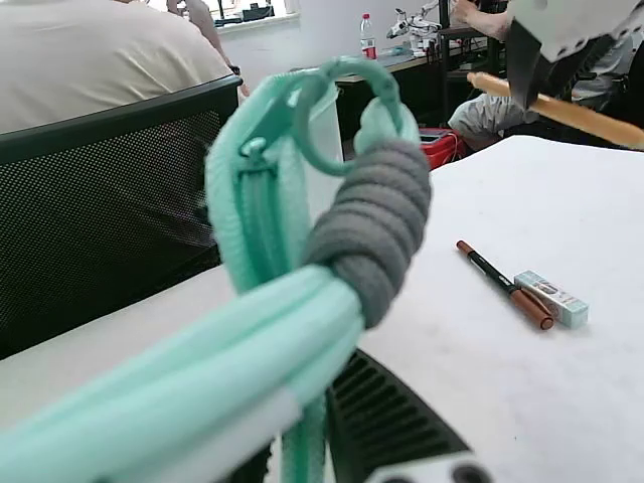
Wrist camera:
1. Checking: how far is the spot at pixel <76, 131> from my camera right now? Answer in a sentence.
Looking through the camera, the spot at pixel <76, 131> is about 47.6 centimeters away.
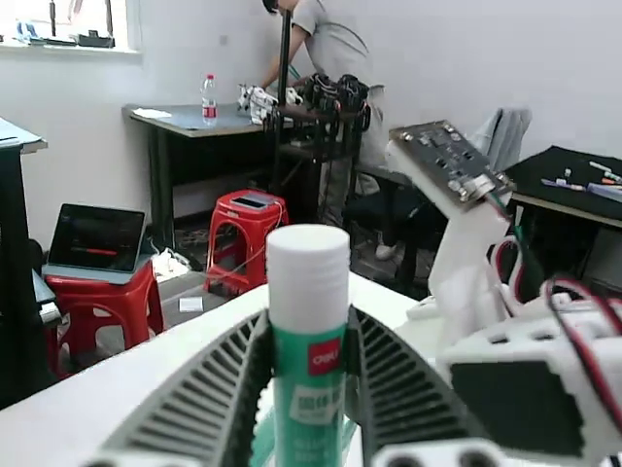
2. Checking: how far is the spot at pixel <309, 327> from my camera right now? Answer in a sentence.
Looking through the camera, the spot at pixel <309, 327> is about 11.7 centimeters away.
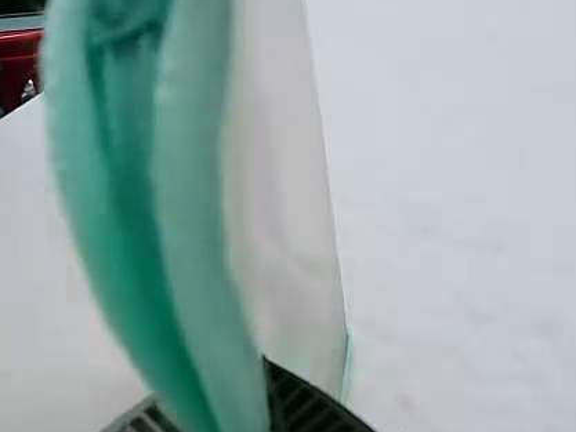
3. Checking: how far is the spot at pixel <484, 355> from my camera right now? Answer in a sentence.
Looking through the camera, the spot at pixel <484, 355> is about 25.6 centimeters away.
